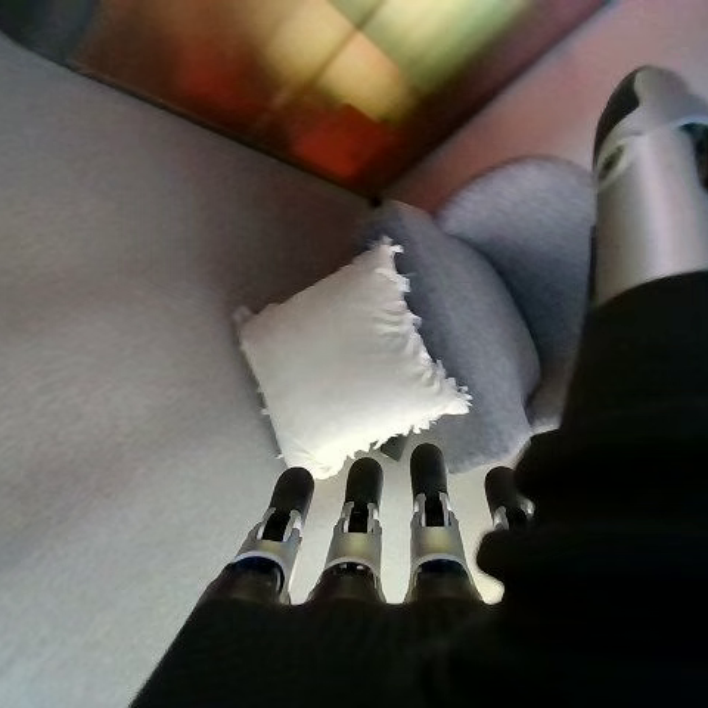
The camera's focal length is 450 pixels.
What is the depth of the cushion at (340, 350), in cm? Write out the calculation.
Actual span ≈ 33.1 cm
Endpoints: (310, 287), (383, 440)
Span in pixels = √((383 - 310)² + (440 - 287)²) = 170 px
Distance from the camera = focal length × actual span / span in pixels = 450 × 33.1 / 170 = 87.6 cm
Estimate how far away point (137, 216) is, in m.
0.869
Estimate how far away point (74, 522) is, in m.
0.594
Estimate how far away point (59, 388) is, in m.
0.645
